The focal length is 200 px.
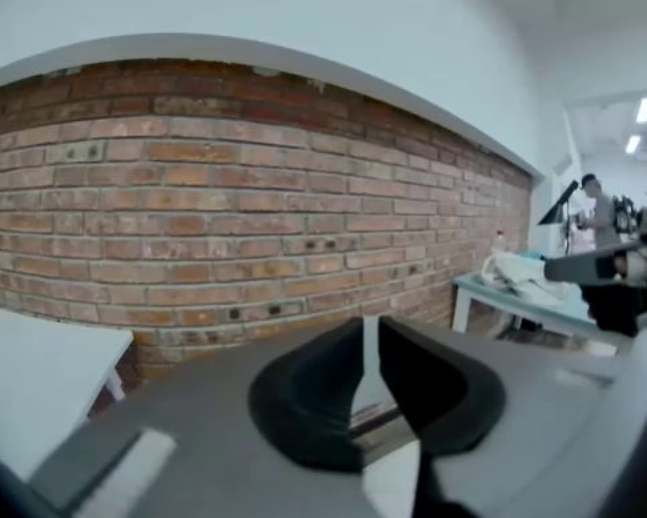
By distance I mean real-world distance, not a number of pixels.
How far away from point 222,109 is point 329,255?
48.9 centimetres

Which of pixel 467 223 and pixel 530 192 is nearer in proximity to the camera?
pixel 467 223

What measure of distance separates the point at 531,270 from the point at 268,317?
36.50 inches

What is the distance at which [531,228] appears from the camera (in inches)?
45.88

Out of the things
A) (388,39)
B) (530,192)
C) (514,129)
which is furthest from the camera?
(530,192)

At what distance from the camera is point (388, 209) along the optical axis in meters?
0.635

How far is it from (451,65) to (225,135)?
81.2 centimetres

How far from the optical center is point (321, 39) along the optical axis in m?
0.310

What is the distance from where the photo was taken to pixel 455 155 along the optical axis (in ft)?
2.267

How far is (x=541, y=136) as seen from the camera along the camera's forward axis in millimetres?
806

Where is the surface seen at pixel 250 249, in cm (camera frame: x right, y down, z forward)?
(-18.9, -2.1, 52.7)

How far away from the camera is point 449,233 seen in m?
0.772

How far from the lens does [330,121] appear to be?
0.502m

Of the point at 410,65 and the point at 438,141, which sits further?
the point at 438,141

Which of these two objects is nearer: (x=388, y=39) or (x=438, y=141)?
(x=388, y=39)

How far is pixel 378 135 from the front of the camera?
557 millimetres

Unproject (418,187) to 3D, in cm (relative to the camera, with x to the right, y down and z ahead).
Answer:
(35.1, -26.5, 65.7)

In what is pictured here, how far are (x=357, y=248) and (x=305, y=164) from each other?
298mm

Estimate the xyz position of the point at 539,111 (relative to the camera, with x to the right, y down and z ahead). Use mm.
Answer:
(1744, -1170, 761)

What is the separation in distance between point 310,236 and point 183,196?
0.344 metres

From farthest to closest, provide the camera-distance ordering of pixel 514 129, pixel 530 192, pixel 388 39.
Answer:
pixel 530 192 > pixel 514 129 > pixel 388 39

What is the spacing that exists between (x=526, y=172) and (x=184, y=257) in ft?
7.001

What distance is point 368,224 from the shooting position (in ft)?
2.038
